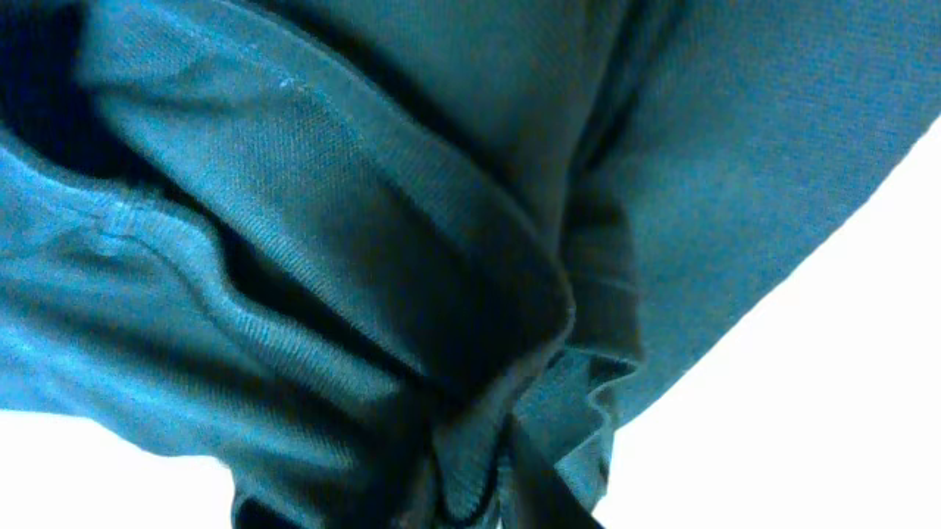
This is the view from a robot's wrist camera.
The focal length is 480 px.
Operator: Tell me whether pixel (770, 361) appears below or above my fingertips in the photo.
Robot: Above
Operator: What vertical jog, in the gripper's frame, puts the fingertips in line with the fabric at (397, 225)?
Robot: 37 mm up
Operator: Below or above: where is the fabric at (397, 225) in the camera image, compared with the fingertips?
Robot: Above
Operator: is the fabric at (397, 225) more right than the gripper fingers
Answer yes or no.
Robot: No
